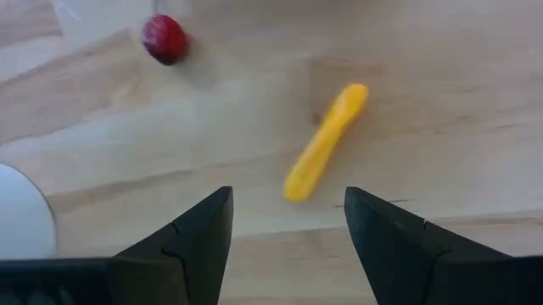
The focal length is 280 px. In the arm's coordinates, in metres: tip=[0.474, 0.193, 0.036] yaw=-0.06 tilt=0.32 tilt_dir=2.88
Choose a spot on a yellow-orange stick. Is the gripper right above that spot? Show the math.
Yellow-orange stick: pixel (348, 107)
Where the gripper would land: (311, 173)
Gap right in the picture ≈ 0.015 m
Gap up in the picture ≈ 0.034 m
Picture right, in the arm's axes = (cos(yaw), sin(yaw)) = (cos(-0.06), sin(-0.06)) = (0.998, -0.060)
Picture up, in the arm's axes = (-sin(yaw), cos(yaw)) = (0.060, 0.998)
Move = gap right · picture right + gap up · picture up = 0.015 · (0.998, -0.060) + 0.034 · (0.060, 0.998) = (0.017, 0.033) m
Target = tip + move = (0.474, 0.193) + (0.017, 0.033) = (0.491, 0.226) m
Length of the move = √(0.017² + 0.033²) = 0.037 m
Lined up (within 0.02 m)? 0.037 ≥ 0.02, so no
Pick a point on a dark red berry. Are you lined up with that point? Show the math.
Dark red berry: pixel (165, 39)
Where the gripper would land: (311, 173)
Gap right in the picture ≈ -0.073 m
Gap up in the picture ≈ 0.063 m
Picture right, in the arm's axes = (cos(yaw), sin(yaw)) = (cos(-0.06), sin(-0.06)) = (0.998, -0.060)
Picture up, in the arm's axes = (-sin(yaw), cos(yaw)) = (0.060, 0.998)
Move = gap right · picture right + gap up · picture up = -0.073 · (0.998, -0.060) + 0.063 · (0.060, 0.998) = (-0.069, 0.067) m
Target = tip + move = (0.474, 0.193) + (-0.069, 0.067) = (0.405, 0.260) m
Length of the move = √((-0.069)² + 0.067²) = 0.096 m
Lined up (within 0.02 m)? 0.096 ≥ 0.02, so no
